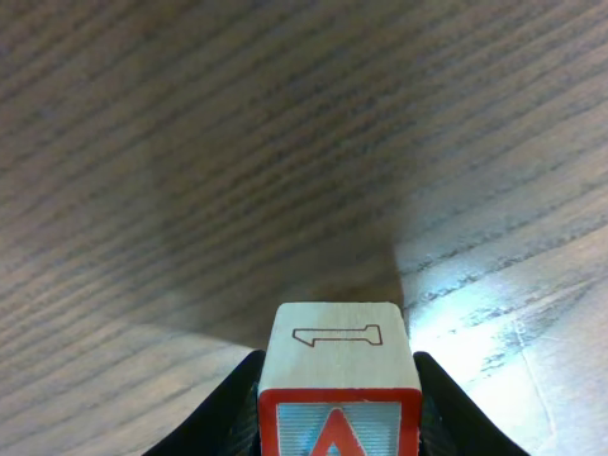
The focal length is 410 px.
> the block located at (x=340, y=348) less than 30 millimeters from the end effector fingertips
Yes.
